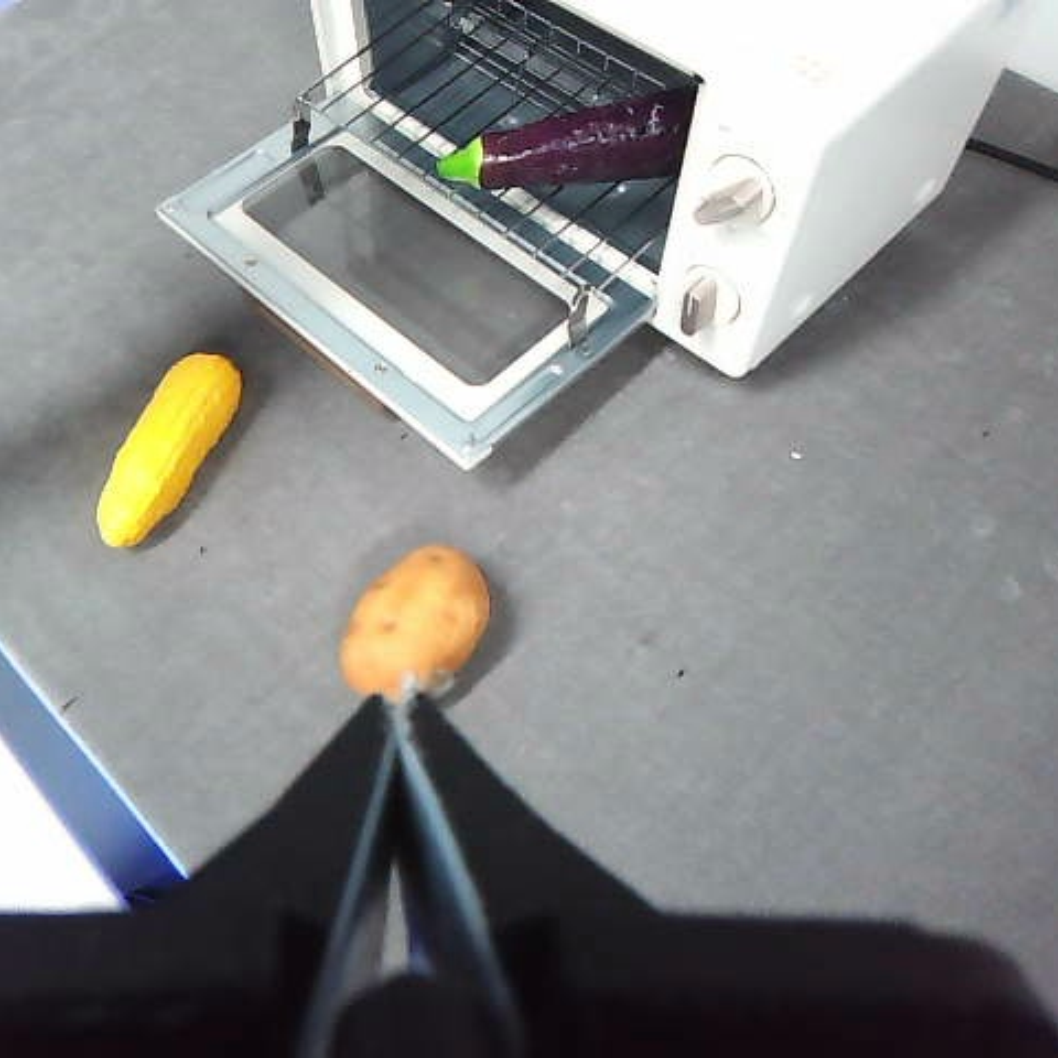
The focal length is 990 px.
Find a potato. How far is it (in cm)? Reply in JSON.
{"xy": [419, 618], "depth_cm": 49.3}
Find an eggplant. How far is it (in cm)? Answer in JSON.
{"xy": [631, 137], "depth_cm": 55.4}
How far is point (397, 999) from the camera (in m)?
0.083
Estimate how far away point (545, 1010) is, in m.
0.062
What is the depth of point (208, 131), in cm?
75.2
